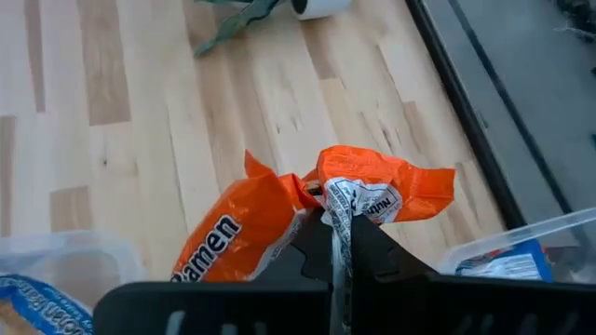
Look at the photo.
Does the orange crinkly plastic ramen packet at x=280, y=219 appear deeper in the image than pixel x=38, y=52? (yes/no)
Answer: No
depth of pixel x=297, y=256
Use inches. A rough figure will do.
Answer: 3 in
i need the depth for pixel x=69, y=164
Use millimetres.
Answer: 352 mm
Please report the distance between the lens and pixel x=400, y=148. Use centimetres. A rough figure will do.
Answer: 45 cm
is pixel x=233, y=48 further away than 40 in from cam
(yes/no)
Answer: No
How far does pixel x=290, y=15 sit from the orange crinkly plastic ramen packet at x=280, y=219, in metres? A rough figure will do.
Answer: 0.47 m
